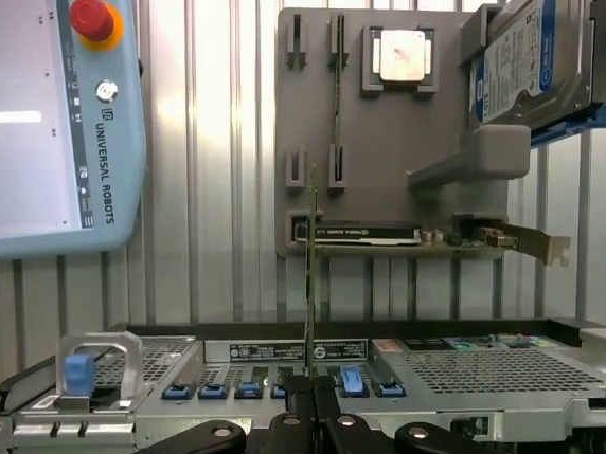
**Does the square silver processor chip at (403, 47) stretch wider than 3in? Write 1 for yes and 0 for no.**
0

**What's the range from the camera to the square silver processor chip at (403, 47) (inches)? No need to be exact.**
14in

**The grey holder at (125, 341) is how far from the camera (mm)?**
245mm

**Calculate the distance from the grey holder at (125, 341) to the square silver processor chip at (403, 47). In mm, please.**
316mm

